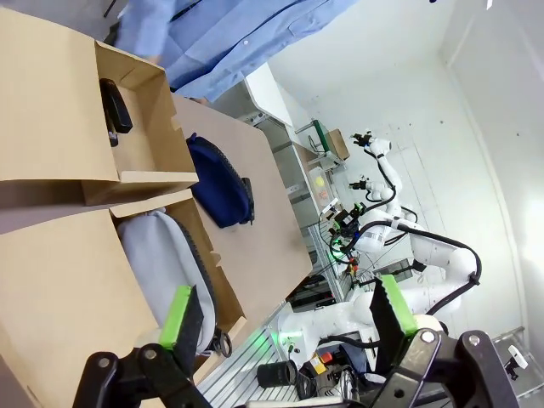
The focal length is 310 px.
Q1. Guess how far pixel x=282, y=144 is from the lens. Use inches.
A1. roughly 112 in

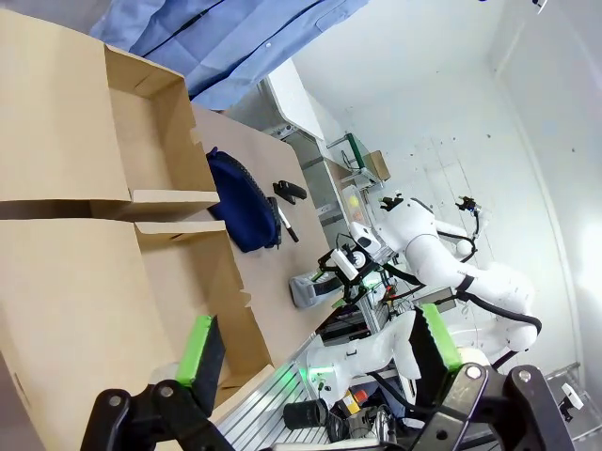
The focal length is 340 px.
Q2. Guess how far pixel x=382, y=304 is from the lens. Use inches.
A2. roughly 86 in

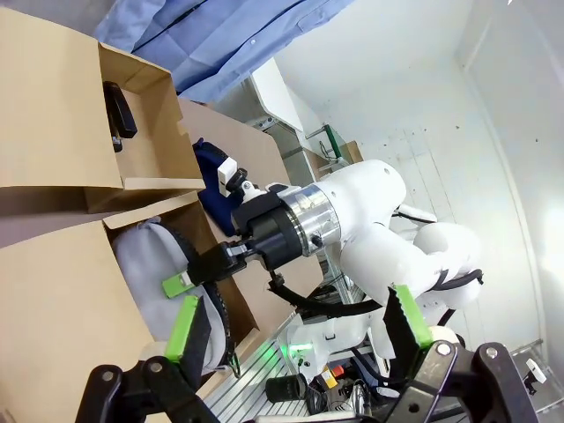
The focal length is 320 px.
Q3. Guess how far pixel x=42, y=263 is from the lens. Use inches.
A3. roughly 8 in

